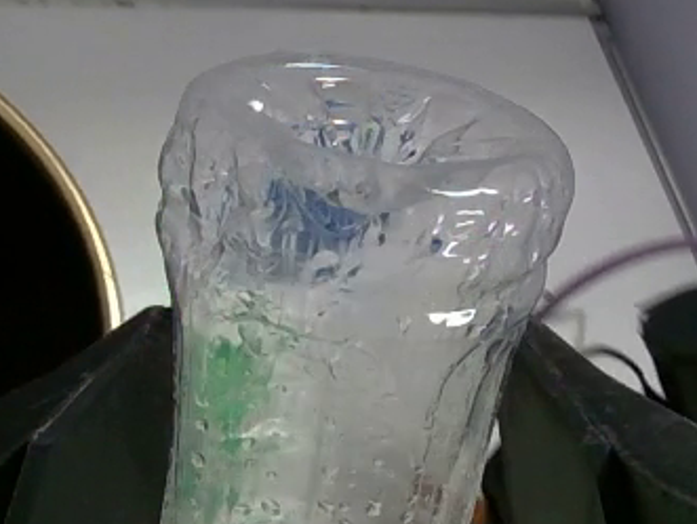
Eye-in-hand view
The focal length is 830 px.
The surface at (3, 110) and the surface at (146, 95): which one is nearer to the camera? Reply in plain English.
Weighing the surface at (3, 110) against the surface at (146, 95) for camera distance, the nearer is the surface at (3, 110).
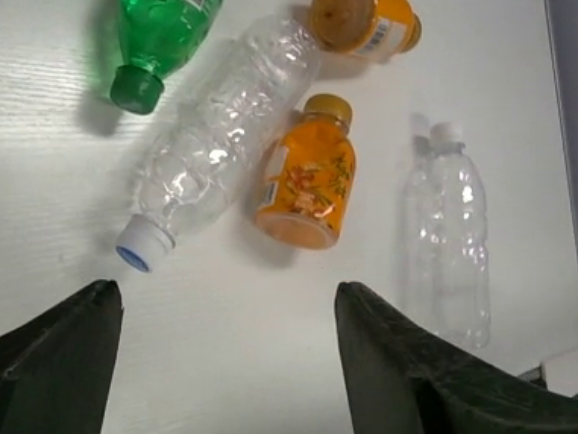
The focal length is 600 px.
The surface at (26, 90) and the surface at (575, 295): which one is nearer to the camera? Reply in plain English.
Weighing the surface at (26, 90) against the surface at (575, 295) for camera distance, the nearer is the surface at (26, 90).
